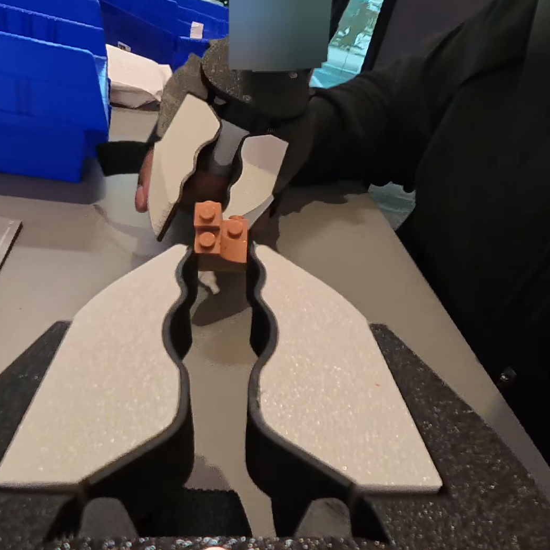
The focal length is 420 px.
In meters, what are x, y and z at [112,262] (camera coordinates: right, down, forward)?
(-0.109, -0.008, 0.268)

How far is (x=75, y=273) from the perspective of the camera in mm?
248

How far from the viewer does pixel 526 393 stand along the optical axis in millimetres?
280

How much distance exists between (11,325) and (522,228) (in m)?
0.313

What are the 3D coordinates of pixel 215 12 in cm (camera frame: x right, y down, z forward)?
(-13.0, -52.6, 86.3)

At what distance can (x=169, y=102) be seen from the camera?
24.7 cm

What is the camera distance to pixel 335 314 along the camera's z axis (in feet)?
0.325

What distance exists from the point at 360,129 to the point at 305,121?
0.181 meters

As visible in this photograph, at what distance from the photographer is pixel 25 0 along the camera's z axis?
0.396 meters

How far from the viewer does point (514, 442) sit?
0.264m

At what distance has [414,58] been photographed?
451mm

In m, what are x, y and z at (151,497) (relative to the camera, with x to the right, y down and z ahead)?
(-0.022, 0.039, 0.070)

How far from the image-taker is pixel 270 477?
2.81 inches

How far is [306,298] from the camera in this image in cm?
10.3
